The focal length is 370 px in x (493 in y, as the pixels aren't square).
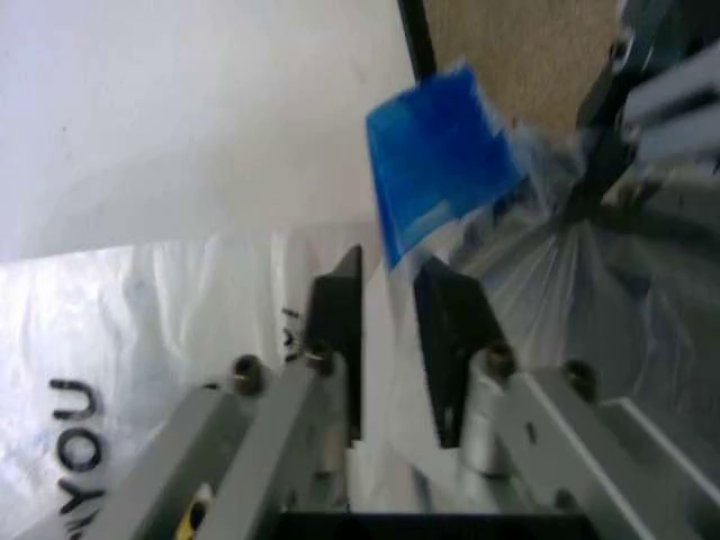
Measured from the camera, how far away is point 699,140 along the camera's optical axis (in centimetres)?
9.9

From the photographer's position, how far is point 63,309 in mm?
232

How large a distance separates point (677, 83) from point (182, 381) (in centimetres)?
28.8

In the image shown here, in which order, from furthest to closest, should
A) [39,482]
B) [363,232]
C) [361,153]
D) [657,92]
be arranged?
[361,153] > [363,232] > [39,482] > [657,92]

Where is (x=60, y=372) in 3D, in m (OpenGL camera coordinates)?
(-0.192, -0.046, -0.232)

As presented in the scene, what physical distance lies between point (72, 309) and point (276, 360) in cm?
13.9

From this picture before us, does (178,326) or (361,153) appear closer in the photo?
(178,326)

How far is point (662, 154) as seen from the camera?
0.364 feet

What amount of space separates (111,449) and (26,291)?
9.2cm

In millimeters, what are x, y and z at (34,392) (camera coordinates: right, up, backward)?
(-204, -54, -227)

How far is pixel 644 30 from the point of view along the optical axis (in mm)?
114

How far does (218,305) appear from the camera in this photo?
272 mm

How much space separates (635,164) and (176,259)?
0.857 ft

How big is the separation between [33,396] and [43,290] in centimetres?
5.0

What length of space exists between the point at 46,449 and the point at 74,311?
66 mm

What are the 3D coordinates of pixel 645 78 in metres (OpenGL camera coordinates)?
(0.092, 0.048, -0.118)

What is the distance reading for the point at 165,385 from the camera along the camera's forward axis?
259 millimetres

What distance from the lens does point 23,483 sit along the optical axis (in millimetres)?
224

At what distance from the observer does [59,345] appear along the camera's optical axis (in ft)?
0.760

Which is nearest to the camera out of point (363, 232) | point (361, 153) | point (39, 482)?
point (39, 482)

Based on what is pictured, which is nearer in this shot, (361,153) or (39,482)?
(39,482)

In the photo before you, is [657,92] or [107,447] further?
[107,447]

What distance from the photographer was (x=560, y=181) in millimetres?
152
